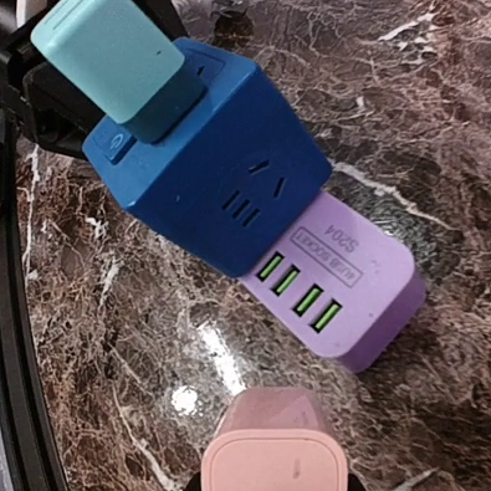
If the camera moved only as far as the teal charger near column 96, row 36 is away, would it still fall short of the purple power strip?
yes
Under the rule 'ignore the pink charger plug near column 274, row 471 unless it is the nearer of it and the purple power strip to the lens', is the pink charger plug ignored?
no
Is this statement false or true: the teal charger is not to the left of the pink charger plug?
false
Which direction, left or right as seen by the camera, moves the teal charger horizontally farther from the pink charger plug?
left
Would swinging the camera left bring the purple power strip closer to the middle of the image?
no
